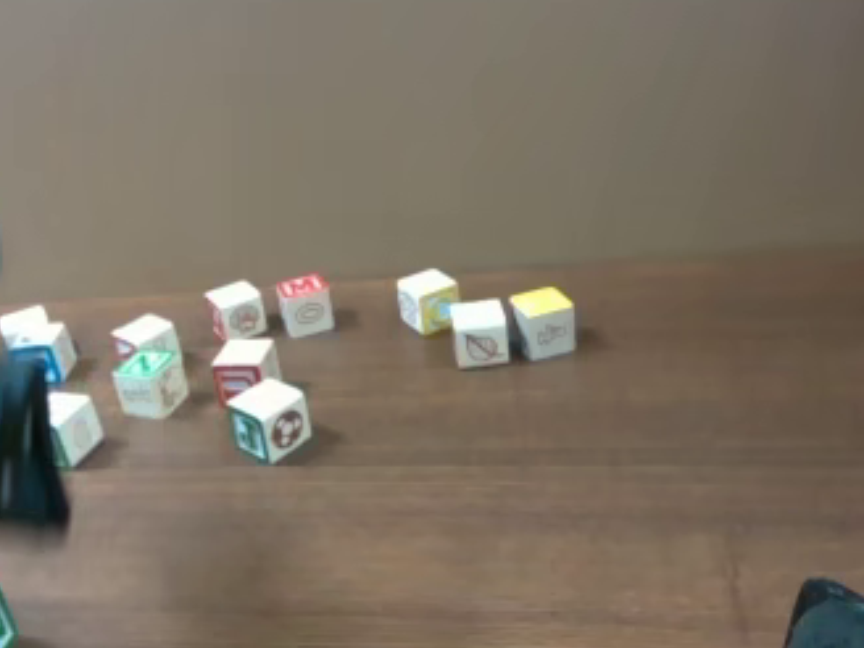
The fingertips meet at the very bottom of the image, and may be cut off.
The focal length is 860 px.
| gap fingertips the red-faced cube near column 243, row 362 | 40 centimeters |
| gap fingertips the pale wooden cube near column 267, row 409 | 35 centimeters |
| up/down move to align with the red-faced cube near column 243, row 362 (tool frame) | down 16 centimeters |
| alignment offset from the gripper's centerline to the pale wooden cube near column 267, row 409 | left 6 centimeters; down 16 centimeters |
